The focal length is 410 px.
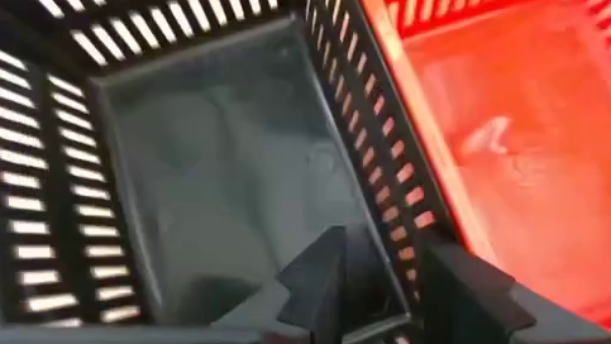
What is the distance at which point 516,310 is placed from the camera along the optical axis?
0.205ft

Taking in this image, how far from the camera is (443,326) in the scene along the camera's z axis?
0.081m

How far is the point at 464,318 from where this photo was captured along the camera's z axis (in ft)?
0.232

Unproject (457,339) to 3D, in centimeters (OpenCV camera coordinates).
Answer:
(2.9, 3.2, 7.4)

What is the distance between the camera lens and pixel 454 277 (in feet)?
0.249

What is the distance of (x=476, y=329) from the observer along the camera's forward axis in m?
0.066

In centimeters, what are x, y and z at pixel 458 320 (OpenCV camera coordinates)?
(2.9, 2.8, 7.3)

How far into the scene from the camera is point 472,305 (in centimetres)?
6.8

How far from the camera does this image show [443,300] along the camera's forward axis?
0.267 feet

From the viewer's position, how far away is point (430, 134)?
0.335 ft

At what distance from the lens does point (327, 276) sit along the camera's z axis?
0.262 ft
